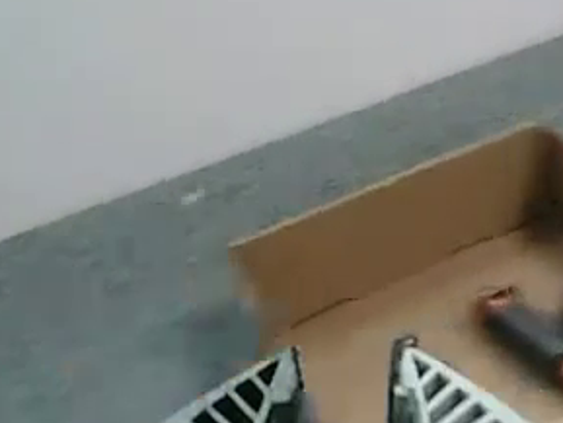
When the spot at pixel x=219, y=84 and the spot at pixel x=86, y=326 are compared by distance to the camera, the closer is the spot at pixel x=86, y=326.
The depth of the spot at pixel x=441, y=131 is 0.489 m.
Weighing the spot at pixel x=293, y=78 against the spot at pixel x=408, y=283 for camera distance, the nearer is the spot at pixel x=408, y=283.
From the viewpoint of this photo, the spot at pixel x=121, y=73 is 0.495 m away.
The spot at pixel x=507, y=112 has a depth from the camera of 0.489 m.
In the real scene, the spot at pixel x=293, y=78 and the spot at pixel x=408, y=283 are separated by 0.185 m, point to point.
